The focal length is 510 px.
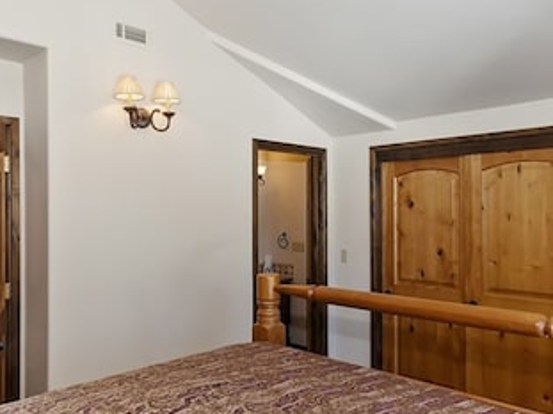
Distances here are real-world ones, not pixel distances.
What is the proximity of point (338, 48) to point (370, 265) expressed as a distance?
1765 millimetres

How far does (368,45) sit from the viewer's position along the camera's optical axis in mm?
2998

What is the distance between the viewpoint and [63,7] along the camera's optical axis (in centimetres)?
293

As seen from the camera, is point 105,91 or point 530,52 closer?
point 530,52

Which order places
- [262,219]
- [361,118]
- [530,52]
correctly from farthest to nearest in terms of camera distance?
[262,219], [361,118], [530,52]

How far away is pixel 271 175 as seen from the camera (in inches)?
229

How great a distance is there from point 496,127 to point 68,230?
8.97ft

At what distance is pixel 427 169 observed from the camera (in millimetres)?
3721

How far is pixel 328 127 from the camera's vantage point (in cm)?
417

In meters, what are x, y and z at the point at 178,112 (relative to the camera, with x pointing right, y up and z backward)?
(-0.63, 0.62, -3.38)

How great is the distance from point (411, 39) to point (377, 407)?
2.07 meters

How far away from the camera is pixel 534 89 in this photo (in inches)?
116

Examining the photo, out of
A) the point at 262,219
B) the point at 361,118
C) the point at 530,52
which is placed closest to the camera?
the point at 530,52

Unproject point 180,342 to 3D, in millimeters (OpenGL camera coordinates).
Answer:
(-618, -886, -3376)

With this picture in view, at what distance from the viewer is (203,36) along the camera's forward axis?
3.50 m

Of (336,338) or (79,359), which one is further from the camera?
(336,338)

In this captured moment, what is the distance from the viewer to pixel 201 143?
349 centimetres

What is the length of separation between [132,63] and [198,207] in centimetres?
100

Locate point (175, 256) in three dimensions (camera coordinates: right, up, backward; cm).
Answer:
(-65, -33, -337)

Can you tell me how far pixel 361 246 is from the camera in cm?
413

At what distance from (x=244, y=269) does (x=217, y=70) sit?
142 centimetres

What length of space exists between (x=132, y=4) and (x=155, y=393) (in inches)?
95.9

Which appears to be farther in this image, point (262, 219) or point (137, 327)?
point (262, 219)
